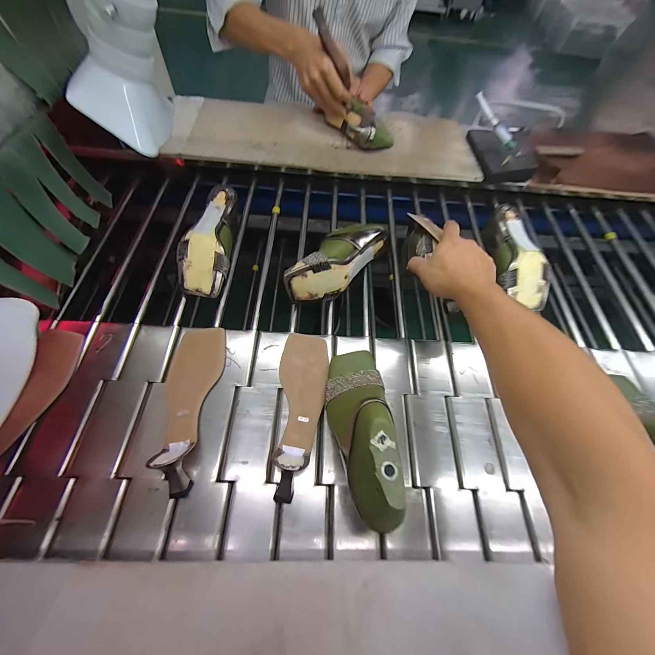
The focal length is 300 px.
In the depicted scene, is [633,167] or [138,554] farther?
[633,167]

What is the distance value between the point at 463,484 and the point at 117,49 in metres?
0.745

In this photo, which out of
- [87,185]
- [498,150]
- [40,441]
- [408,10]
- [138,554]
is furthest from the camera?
[408,10]

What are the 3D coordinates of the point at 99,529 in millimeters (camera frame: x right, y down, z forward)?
(-270, 239, 353)

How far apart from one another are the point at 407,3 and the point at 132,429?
1132 mm

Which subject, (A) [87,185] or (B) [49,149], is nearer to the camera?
(B) [49,149]

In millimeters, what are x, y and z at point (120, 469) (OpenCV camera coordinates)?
(-263, 182, 381)

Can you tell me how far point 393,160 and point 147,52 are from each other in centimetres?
48.0

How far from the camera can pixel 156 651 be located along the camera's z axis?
267 mm

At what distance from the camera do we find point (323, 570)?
0.304 meters

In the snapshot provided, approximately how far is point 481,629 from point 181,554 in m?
0.326

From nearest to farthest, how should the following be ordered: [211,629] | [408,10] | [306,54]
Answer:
[211,629], [306,54], [408,10]

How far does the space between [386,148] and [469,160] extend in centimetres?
19.8

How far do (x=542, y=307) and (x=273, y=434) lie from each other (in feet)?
1.704

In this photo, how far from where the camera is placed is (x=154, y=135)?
44.9cm

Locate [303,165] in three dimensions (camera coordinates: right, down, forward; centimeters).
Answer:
(-5.2, -35.7, 66.0)

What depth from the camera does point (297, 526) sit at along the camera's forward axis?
14.51 inches

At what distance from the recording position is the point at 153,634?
0.895ft

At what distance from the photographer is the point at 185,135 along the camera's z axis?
0.670 m

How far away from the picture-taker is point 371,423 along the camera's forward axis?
0.314 metres

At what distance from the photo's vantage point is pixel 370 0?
2.334ft

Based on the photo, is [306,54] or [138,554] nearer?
[138,554]

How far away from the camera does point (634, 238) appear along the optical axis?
696 millimetres
